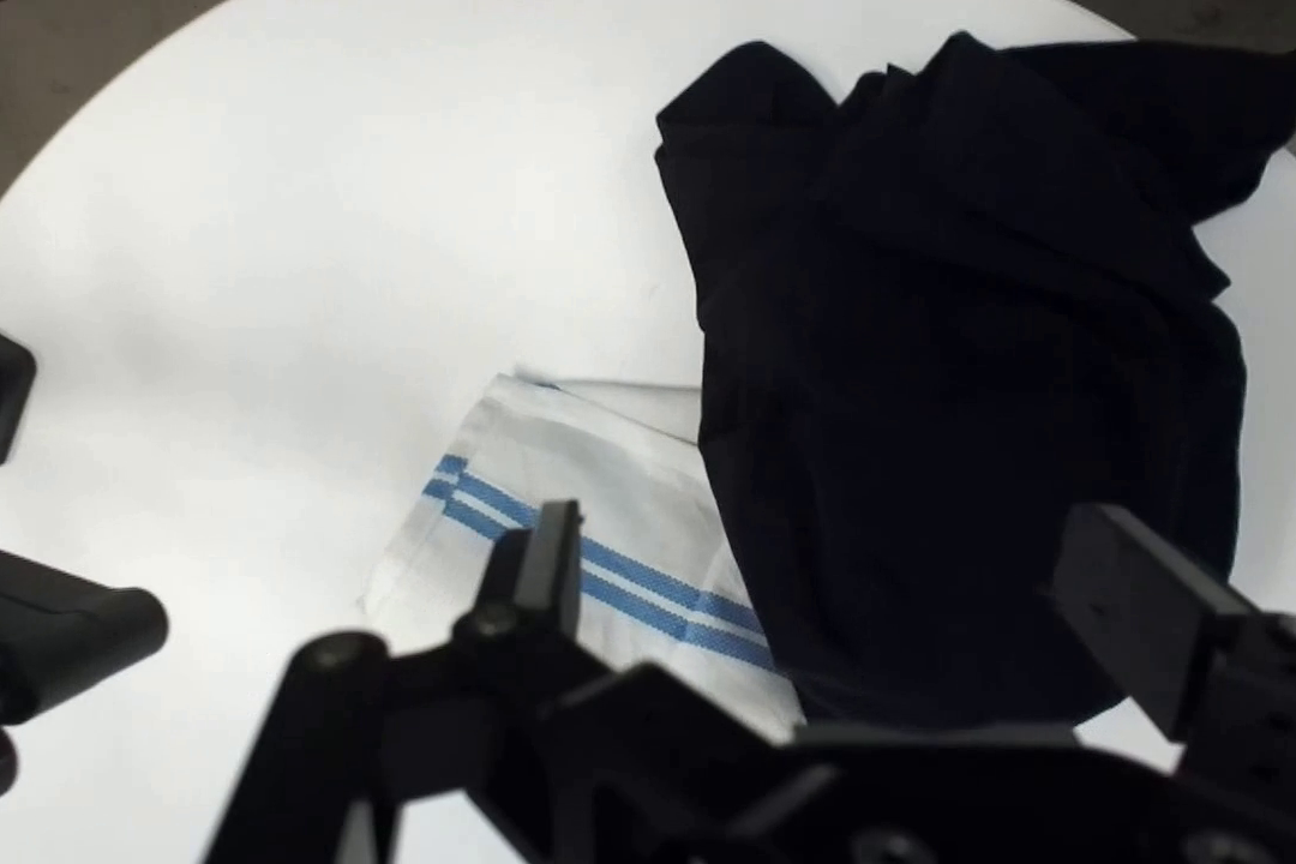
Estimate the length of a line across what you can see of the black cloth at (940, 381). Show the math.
Actual size ≈ 20.1 cm
Opposite edges: (703, 371), (1244, 394)
Apparent size = √((1244 − 703)² + (394 − 371)²) = 541 px
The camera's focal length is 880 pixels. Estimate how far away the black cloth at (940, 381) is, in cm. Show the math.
Depth = focal length × actual size ÷ apparent size = 880 × 20.1 ÷ 541 = 32.7 cm
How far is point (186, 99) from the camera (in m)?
0.463
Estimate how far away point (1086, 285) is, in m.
0.291
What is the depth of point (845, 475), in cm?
33.0
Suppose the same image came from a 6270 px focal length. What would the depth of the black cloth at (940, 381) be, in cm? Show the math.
Depth = focal length × actual size ÷ apparent size = 6270 × 20.1 ÷ 541 = 233.0 cm
